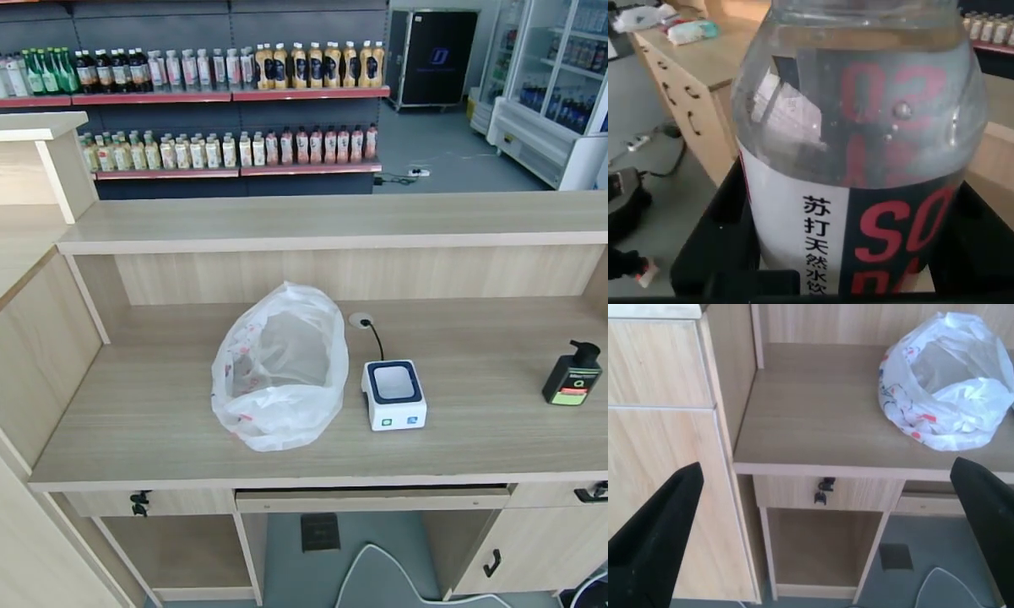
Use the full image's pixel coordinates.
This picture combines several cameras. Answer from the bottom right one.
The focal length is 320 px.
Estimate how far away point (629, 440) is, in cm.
49.2
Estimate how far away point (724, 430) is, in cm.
49.1
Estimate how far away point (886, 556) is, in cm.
108.6
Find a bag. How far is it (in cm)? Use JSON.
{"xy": [948, 367], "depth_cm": 65.2}
